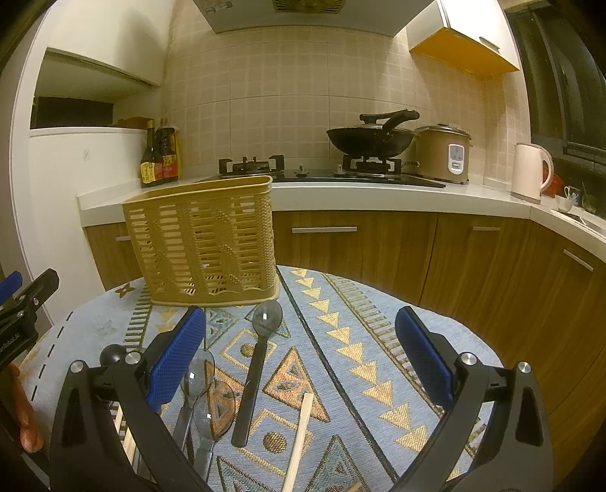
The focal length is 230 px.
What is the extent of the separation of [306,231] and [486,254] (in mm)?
584

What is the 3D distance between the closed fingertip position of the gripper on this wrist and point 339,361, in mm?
106

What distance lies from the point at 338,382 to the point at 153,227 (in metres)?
0.25

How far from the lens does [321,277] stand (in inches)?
13.24

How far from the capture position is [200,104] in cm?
86.8

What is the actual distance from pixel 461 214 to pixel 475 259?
178 millimetres

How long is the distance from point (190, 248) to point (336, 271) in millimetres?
389

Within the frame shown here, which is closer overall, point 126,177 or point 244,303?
point 244,303

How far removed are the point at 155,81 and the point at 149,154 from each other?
43.1cm

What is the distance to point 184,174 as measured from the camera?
3.240ft

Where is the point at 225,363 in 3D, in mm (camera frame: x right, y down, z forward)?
(-74, 113, 197)

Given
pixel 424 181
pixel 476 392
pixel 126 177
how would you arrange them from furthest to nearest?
pixel 126 177
pixel 424 181
pixel 476 392

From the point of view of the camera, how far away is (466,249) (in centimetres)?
56.6

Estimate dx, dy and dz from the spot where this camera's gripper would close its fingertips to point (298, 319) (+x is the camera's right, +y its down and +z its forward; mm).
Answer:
(-5, 46, 130)

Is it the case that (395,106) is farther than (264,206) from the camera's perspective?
Yes

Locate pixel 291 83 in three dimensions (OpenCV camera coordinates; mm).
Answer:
(-46, -739, 867)

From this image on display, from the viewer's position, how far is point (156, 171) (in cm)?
75.3

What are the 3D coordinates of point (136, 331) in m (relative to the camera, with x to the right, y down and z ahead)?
(-0.206, 0.105, 0.223)

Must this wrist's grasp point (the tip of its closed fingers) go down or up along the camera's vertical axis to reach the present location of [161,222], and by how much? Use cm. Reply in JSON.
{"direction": "up", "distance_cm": 6.4}

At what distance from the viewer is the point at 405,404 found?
0.15 m

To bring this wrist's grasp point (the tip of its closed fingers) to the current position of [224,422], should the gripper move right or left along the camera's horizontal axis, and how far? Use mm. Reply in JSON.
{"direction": "left", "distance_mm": 63}

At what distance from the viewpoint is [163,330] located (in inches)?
9.10

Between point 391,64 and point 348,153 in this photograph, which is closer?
point 348,153

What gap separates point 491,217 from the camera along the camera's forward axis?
1.718 ft

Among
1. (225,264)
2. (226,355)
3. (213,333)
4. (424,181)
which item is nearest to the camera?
(226,355)

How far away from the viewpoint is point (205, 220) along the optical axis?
233 millimetres

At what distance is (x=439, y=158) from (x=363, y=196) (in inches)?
23.53
